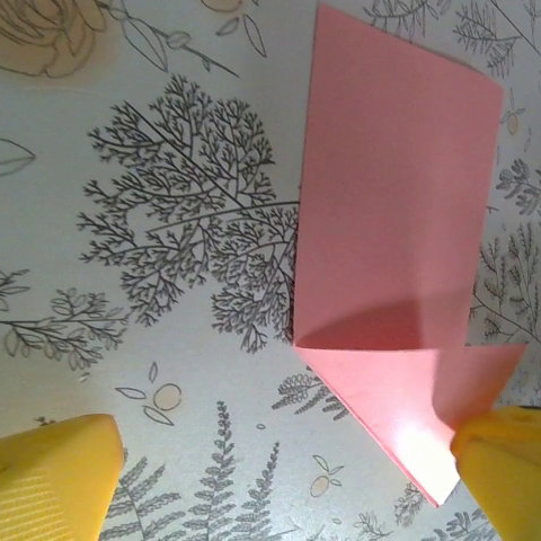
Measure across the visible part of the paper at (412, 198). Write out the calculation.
Physical size ≈ 16.7 cm
Endpoints: (403, 468), (418, 49)
Apparent size = sqrt((418 - 403)^2 + (468 - 49)^2) = 419 px
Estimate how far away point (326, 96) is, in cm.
13.1
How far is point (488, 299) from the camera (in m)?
0.218
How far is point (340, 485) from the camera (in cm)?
16.5
